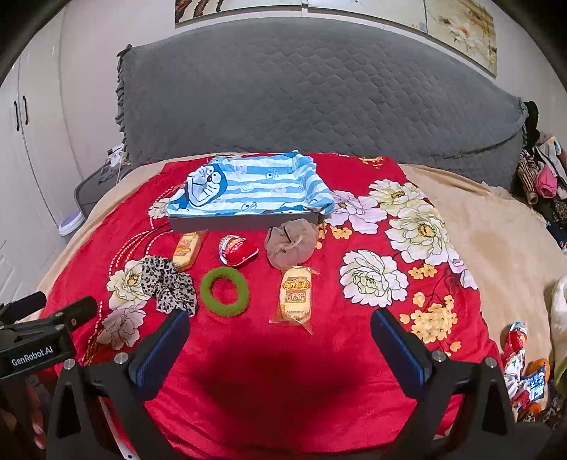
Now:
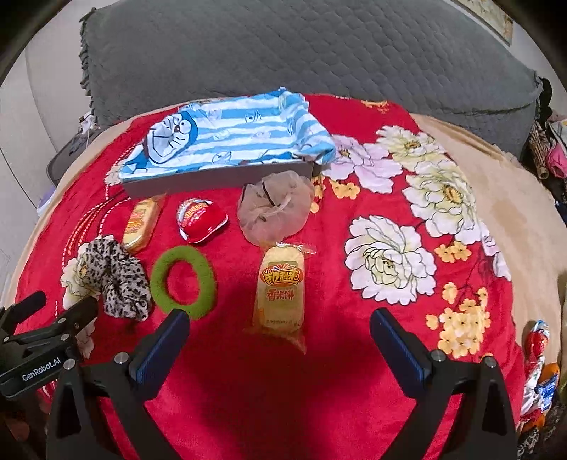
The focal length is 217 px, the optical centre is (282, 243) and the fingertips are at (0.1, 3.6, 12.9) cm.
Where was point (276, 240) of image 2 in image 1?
[292, 265]
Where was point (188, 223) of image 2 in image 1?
[230, 251]
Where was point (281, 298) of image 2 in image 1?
[296, 298]
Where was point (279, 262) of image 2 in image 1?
[295, 277]
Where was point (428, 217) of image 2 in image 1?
[404, 249]
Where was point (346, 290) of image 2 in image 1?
[340, 298]
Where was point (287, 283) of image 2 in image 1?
[300, 289]
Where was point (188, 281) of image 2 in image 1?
[229, 291]
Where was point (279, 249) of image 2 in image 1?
[294, 270]
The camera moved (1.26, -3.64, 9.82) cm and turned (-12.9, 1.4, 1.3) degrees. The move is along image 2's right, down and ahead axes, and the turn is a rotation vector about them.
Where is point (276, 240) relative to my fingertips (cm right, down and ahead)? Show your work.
Match in image 1: (292, 265)
Lens distortion: small
Corrected for the turn = (292, 265) rotated by (12.9, -1.4, -1.3) degrees = (287, 216)
Shift in y = 216 − 240 = -24 px
Pixels from centre = 216 − 243 = -27 px
Depth = (focal length × move down − pixels from centre × move ahead) ÷ shift = (217 × (-3.64) − (-27) × 9.82) ÷ (-24) = (-789.88 − (-265.14)) ÷ (-24) = -524.74 ÷ (-24) = 21.9 cm
Right of the camera = (x − centre x) × depth ÷ focal length = (276 − 282) × 21.9 ÷ 217 = -0.6 cm
Down from the camera = (y − centre y) × depth ÷ focal length = (240 − 243) × 21.9 ÷ 217 = -0.3 cm
From the fingertips = (right, down, depth) − fingertips = (-0.6, -0.3, 21.9) − (0.1, 3.6, 12.9) = (-0.7, -3.9, 9.0) cm
Between the fingers? no
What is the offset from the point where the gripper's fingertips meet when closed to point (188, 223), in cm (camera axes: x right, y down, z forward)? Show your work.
Match in image 1: (230, 251)
Lens distortion: too large to triangulate
Estimated depth ≈ 20.6 cm
Right of the camera ≈ -9.6 cm
Down from the camera ≈ -2.1 cm
From the fingertips = (right, down, depth) − fingertips = (-9.6, -2.1, 20.6) − (0.1, 3.6, 12.9) = (-9.7, -5.7, 7.7) cm
Between the fingers? no
